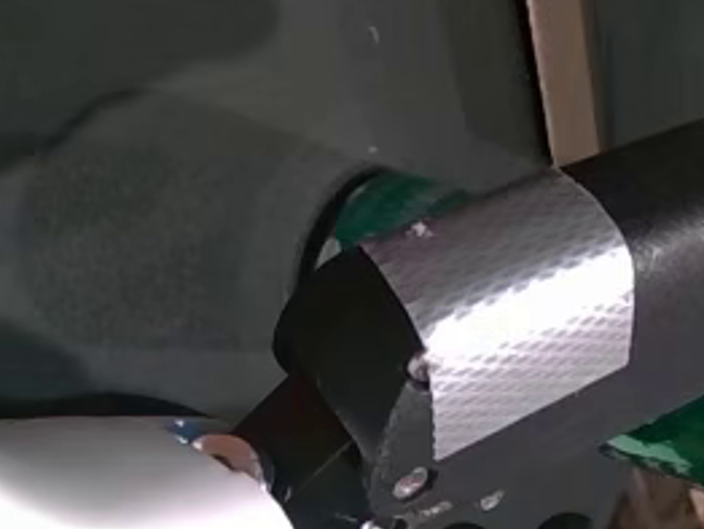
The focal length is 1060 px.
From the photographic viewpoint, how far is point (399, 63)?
28.0 cm

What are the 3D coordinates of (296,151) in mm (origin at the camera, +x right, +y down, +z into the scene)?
(-12, -27, 258)

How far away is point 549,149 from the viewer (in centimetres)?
35.7

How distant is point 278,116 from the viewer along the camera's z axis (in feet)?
0.821

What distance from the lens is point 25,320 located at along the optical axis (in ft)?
0.697

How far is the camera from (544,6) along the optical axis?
0.309m

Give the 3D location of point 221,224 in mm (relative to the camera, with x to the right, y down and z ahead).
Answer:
(-28, -9, 246)

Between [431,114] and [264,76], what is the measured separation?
0.068 metres

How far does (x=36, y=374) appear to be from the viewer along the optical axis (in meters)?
0.217

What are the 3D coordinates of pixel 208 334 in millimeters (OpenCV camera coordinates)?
(-32, 16, 252)

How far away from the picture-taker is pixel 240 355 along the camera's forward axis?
0.263 meters

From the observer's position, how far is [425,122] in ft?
0.975

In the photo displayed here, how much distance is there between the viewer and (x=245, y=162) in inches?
9.70

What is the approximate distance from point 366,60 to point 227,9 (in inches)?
1.96
